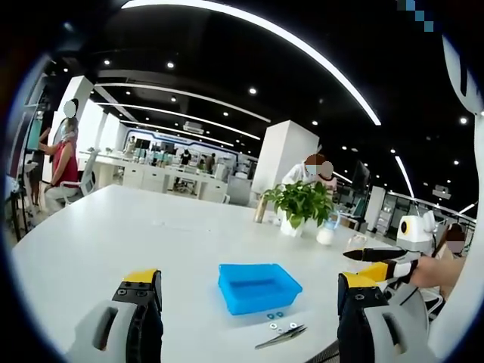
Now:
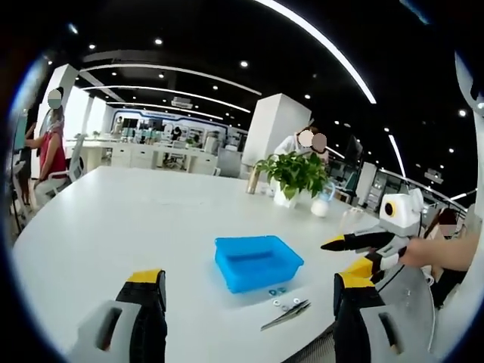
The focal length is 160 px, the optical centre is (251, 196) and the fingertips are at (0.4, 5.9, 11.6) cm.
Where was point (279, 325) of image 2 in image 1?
[274, 346]
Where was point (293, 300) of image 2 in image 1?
[290, 324]
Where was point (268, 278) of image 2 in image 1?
[267, 303]
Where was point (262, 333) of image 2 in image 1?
[256, 351]
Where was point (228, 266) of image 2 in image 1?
[230, 290]
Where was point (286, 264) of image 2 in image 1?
[286, 291]
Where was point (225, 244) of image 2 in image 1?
[229, 270]
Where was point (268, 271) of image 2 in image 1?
[268, 297]
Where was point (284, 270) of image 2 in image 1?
[283, 296]
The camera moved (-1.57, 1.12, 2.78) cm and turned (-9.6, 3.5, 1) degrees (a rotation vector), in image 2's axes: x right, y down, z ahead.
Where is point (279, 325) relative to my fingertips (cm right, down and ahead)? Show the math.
Match in image 1: (274, 346)
Lens distortion: too large to triangulate
Depth ≈ 20.2 cm
Right of the camera ≈ 4.6 cm
Down from the camera ≈ 22.0 cm
Offset = (right, down, depth) - fingertips = (4.6, 22.0, 20.2) - (0.4, 5.9, 11.6) = (4.2, 16.1, 8.6) cm
If I closed now, would that point be between the fingertips? no
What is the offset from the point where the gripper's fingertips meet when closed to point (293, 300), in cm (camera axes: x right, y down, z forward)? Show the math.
Match in image 1: (290, 324)
Lens distortion: too large to triangulate
Depth ≈ 26.5 cm
Right of the camera ≈ 8.4 cm
Down from the camera ≈ 21.1 cm
Offset = (right, down, depth) - fingertips = (8.4, 21.1, 26.5) - (0.4, 5.9, 11.6) = (8.0, 15.2, 14.9) cm
If I closed now, would that point be between the fingertips? no
